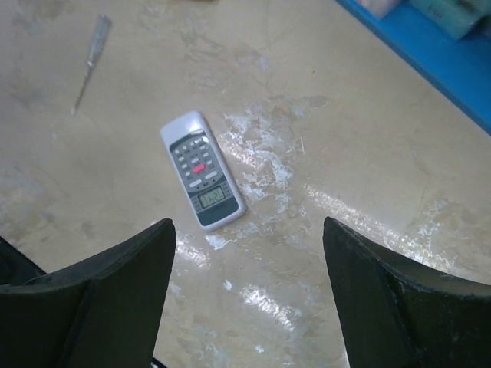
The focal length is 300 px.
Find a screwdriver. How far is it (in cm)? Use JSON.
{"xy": [104, 23], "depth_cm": 40.2}
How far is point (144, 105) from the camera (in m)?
0.372
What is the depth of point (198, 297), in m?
0.323
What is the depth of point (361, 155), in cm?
31.6
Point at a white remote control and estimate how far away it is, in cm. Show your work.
Position in the image: (207, 180)
Edges: (178, 118), (226, 224)
Apparent size = √((226 − 178)² + (224 − 118)²) = 116 px
Real size ≈ 13.3 cm
Depth = focal length × real size / apparent size = 300 × 13.3 / 116 = 34.4 cm
